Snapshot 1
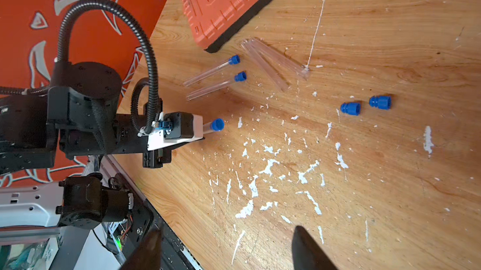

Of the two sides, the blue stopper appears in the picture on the right.
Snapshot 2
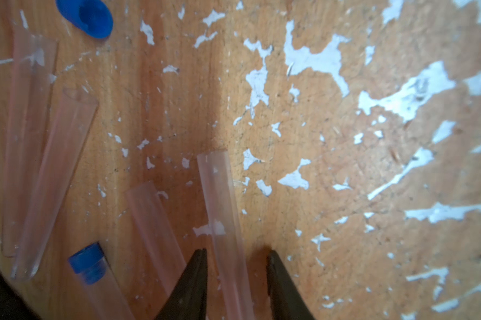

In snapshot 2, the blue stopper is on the left.
